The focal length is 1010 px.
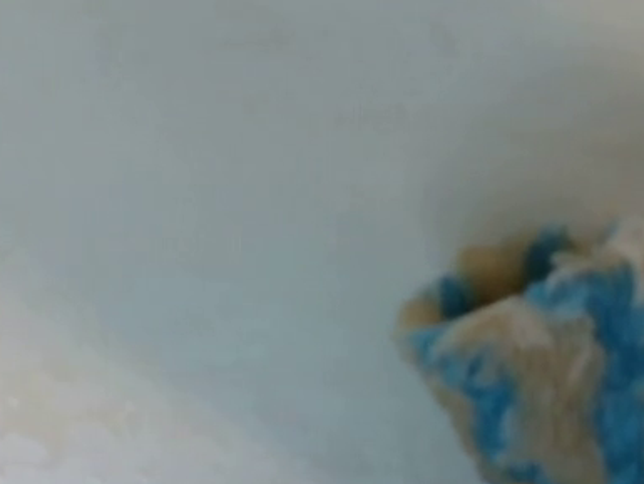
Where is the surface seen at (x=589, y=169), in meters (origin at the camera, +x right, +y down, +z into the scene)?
(0.033, -0.009, 0.130)

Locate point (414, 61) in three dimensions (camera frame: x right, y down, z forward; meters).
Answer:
(0.011, -0.023, 0.130)

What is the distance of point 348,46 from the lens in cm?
13.0

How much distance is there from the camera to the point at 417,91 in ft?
0.428

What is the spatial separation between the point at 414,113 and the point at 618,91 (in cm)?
2.5

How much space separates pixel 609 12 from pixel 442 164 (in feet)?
0.086

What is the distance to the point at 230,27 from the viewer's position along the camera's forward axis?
0.131 meters

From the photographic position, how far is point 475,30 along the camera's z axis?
128 mm

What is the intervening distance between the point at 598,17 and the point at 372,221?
37 millimetres

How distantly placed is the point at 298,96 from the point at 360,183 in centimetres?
1.4

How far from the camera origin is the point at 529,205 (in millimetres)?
132

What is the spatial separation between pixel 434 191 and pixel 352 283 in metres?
0.016

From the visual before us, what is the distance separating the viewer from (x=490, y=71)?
129 mm

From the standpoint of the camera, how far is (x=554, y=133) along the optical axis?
0.130 meters

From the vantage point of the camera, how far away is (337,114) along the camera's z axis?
5.20 inches

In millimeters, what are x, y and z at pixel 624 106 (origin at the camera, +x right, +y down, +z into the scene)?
(37, -16, 128)

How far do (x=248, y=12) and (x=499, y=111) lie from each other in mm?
34

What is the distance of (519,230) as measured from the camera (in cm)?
13.3
